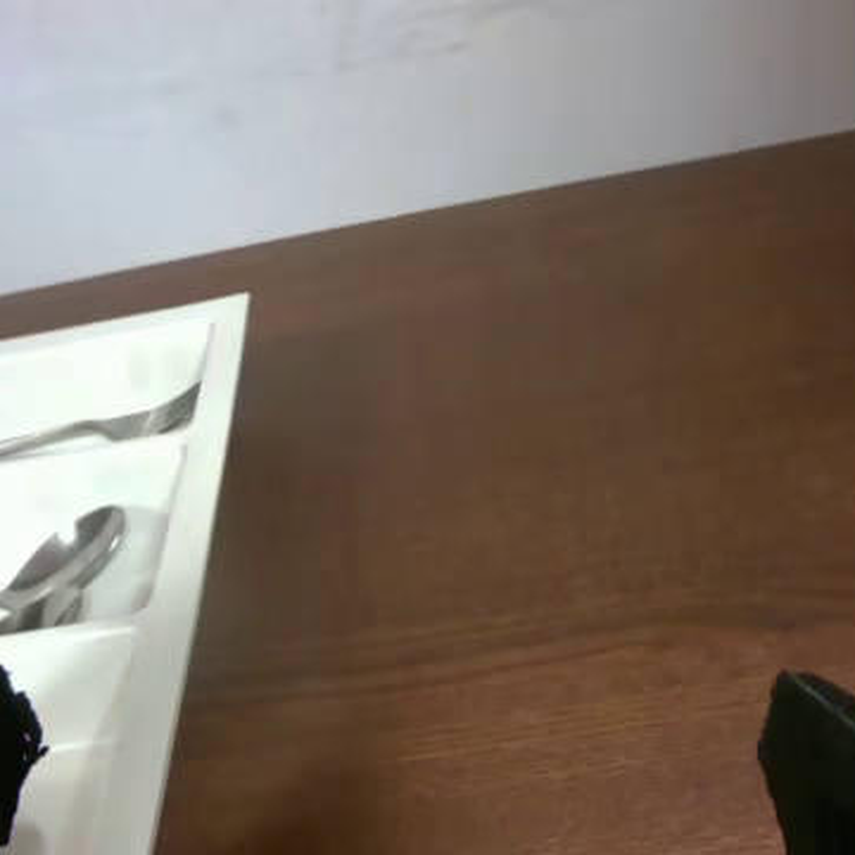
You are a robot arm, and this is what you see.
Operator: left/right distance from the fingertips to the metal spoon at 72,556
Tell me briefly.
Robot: Should be 13.7 centimeters to the left.
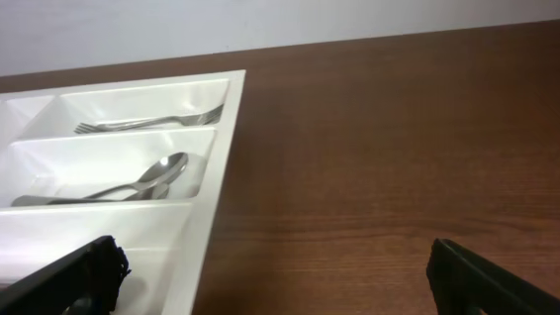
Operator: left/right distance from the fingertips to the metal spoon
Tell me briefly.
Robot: Should be 11.4 centimeters to the left.
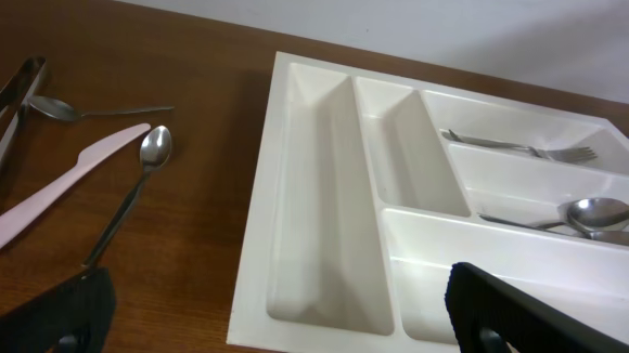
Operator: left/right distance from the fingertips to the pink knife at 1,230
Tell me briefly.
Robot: Should be 19.3 centimeters to the left.
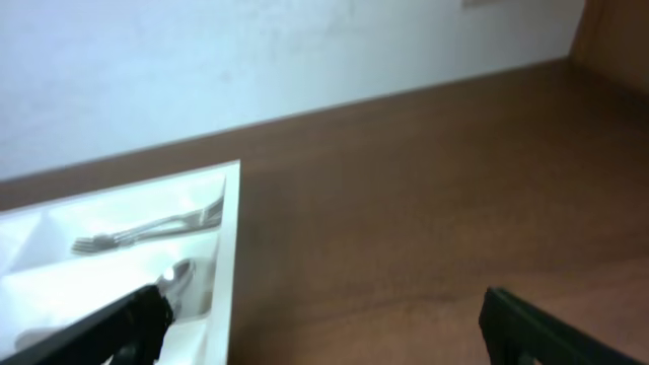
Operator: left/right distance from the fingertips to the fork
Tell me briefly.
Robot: Should be 16.0 centimeters to the left.
